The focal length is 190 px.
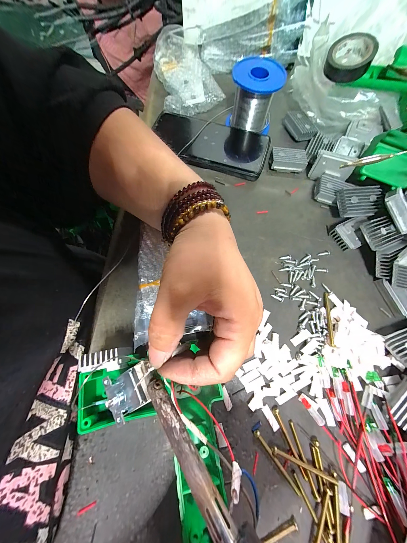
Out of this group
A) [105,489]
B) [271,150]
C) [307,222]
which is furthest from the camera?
[271,150]

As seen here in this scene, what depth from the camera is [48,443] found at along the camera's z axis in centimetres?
13.9

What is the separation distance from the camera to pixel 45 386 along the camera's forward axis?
0.468 feet

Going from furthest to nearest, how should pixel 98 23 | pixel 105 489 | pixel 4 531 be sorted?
pixel 98 23 > pixel 105 489 > pixel 4 531

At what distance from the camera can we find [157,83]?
0.305 meters

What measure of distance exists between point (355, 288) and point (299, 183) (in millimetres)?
152

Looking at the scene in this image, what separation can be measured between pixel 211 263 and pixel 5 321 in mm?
157

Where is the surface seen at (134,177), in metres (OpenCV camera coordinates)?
(-0.055, -0.075, 0.150)

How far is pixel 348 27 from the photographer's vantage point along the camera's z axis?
28.8 cm

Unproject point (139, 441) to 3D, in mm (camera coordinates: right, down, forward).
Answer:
(-57, 151, 167)

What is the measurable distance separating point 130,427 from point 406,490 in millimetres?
232

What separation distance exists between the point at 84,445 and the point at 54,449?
0.034 meters

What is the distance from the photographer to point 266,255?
0.736ft

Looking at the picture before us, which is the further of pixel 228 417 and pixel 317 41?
pixel 317 41

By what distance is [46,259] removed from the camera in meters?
0.173

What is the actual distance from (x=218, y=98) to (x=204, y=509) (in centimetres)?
41.6

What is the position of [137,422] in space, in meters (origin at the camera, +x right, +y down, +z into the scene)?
(-0.061, 0.139, 0.172)

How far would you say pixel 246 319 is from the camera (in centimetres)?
11.2

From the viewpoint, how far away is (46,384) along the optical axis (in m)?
0.143

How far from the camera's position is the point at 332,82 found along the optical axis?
304 mm

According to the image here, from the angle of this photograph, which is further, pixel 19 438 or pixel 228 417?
pixel 228 417

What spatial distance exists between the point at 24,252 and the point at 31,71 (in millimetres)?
145

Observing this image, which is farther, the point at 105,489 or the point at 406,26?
the point at 406,26
